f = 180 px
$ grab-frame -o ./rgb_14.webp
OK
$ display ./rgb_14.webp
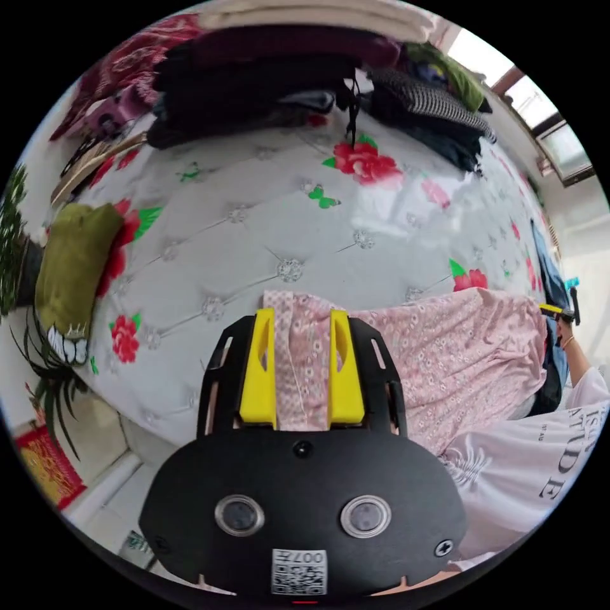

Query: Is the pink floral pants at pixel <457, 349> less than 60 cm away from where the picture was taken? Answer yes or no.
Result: Yes.
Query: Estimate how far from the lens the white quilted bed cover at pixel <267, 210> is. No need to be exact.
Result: The camera is separated from the white quilted bed cover at pixel <267, 210> by 24 cm.
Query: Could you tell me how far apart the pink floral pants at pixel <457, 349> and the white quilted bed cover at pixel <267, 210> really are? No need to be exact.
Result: Going straight from the pink floral pants at pixel <457, 349> to the white quilted bed cover at pixel <267, 210> covers 41 cm.
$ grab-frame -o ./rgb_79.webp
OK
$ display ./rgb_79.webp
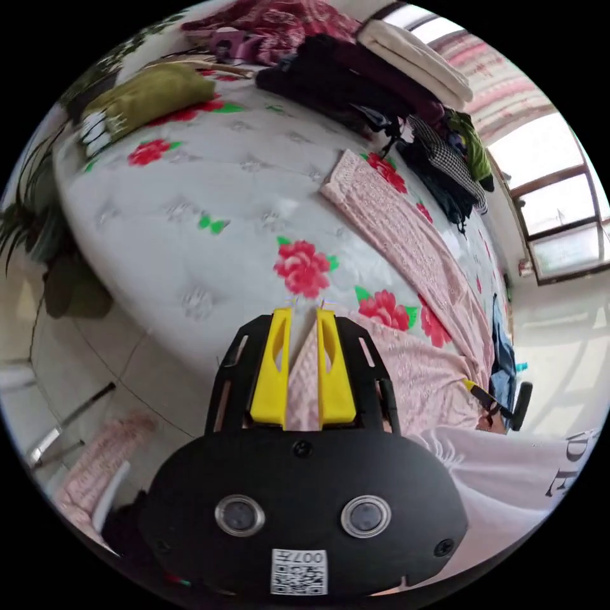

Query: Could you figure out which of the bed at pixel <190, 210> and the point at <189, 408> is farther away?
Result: Given the bed at pixel <190, 210> and the point at <189, 408>, the farther one from the lens is the bed at pixel <190, 210>.
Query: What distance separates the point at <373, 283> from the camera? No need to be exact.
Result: Looking through the camera, the point at <373, 283> is about 28 cm away.
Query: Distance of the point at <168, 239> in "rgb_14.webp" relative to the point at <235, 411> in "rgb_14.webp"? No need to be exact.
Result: The distance separating the point at <235, 411> in "rgb_14.webp" and the point at <168, 239> in "rgb_14.webp" is roughly 29 cm.
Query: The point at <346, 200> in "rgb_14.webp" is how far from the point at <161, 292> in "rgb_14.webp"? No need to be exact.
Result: The distance from the point at <161, 292> in "rgb_14.webp" to the point at <346, 200> in "rgb_14.webp" is 33 cm.
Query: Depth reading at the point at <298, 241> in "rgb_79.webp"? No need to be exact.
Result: The camera sees the point at <298, 241> in "rgb_79.webp" at a depth of 24 cm.
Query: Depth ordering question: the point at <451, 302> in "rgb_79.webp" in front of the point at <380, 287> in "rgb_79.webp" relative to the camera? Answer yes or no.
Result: No.
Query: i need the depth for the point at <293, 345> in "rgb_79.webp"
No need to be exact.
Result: The depth of the point at <293, 345> in "rgb_79.webp" is 21 cm.
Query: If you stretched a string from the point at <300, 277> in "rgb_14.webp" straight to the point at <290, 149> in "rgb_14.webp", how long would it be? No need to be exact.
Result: The actual distance between the point at <300, 277> in "rgb_14.webp" and the point at <290, 149> in "rgb_14.webp" is close to 25 cm.
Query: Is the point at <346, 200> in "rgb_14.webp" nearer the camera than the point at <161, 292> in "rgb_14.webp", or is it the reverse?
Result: Of the point at <346, 200> in "rgb_14.webp" and the point at <161, 292> in "rgb_14.webp", the camera is closer to the point at <161, 292> in "rgb_14.webp".
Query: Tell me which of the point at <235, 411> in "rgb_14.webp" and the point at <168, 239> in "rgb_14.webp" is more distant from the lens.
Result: Of the point at <235, 411> in "rgb_14.webp" and the point at <168, 239> in "rgb_14.webp", the more remote from the camera is the point at <168, 239> in "rgb_14.webp".
